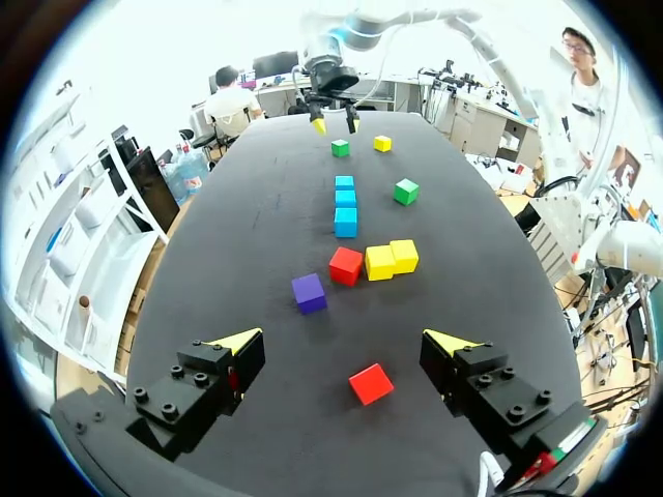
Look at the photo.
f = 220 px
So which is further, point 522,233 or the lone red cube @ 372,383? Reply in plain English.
Probably point 522,233.

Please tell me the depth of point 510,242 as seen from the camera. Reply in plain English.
It's about 11.9 in away.

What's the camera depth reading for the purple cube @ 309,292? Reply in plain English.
It's roughly 8.9 in from the lens.

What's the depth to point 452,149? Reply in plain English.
The depth is 20.6 in.

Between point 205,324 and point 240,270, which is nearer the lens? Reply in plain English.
Point 205,324 is closer.

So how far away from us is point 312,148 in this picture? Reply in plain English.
I'd say 20.0 in.

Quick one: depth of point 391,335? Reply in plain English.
It's 8.7 in away.

